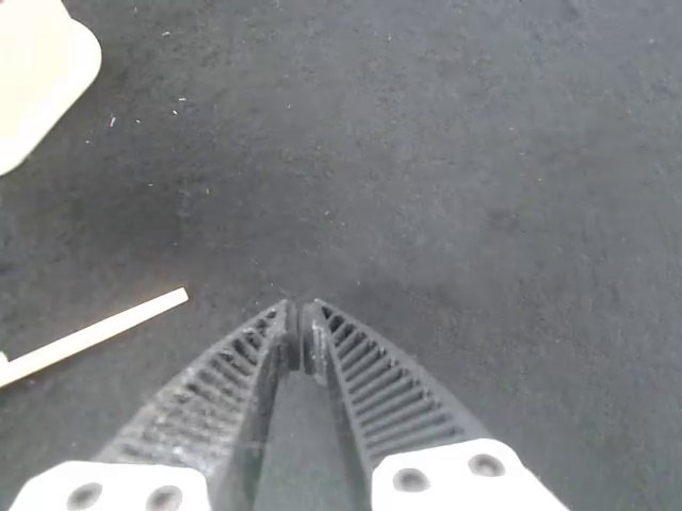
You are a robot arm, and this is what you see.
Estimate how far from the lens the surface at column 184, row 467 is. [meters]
~0.077 meters.
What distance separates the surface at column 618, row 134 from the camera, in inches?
~7.4 inches.
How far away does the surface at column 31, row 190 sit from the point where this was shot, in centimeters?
~16.4 centimeters.
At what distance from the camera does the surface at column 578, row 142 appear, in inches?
~7.3 inches.
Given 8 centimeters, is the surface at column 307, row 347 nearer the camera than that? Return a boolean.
False
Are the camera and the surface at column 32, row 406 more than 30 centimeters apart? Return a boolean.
False
